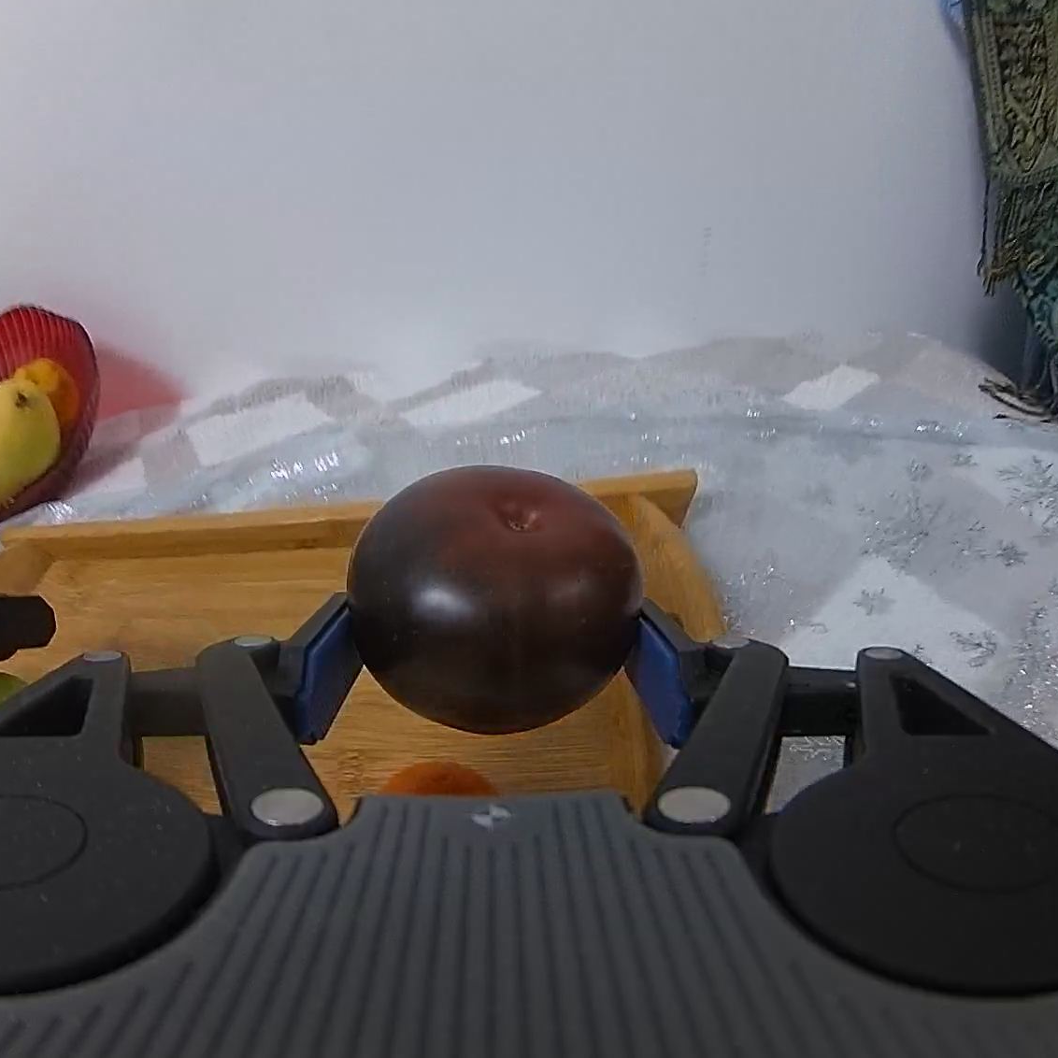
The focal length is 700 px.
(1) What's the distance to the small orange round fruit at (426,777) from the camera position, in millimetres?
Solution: The camera is 166 millimetres from the small orange round fruit at (426,777).
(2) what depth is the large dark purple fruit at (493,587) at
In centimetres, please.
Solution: I'd estimate 11.4 centimetres.
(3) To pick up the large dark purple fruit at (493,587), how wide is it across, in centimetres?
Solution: Around 5.4 centimetres across.
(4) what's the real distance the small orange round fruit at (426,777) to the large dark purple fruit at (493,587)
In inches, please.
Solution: It comes to 3.3 inches.
